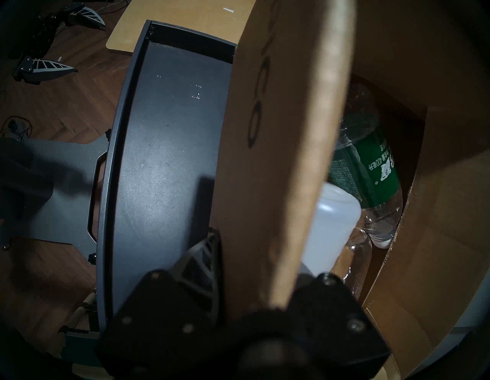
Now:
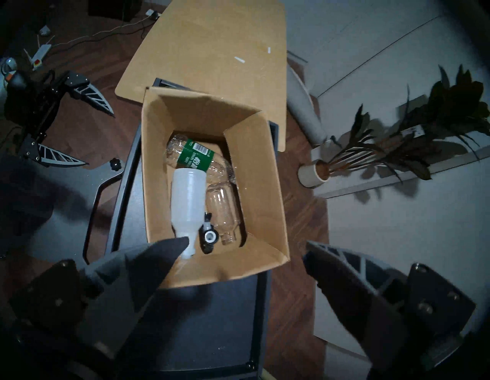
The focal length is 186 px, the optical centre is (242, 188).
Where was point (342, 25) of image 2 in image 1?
out of view
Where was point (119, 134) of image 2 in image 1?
[112, 107]
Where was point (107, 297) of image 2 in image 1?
on the gripper
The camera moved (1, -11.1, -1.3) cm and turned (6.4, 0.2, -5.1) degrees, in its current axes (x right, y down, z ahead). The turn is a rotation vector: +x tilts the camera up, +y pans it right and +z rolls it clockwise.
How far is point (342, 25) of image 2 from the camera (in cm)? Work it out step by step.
Match in image 1: out of view, so can't triangulate
Depth ≈ 169.0 cm
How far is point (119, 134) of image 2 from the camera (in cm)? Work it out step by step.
Match in image 1: (112, 107)
Lens distortion: too large to triangulate
Depth ≈ 114.6 cm
